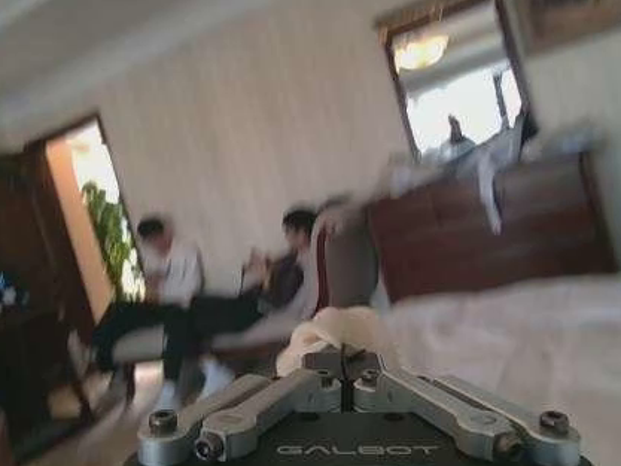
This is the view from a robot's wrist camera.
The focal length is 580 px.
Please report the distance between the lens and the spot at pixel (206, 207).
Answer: 13.9 ft.
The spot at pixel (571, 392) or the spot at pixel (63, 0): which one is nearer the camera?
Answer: The spot at pixel (571, 392).
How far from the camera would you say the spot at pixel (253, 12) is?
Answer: 12.4 ft.
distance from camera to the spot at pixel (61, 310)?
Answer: 11.7 ft.
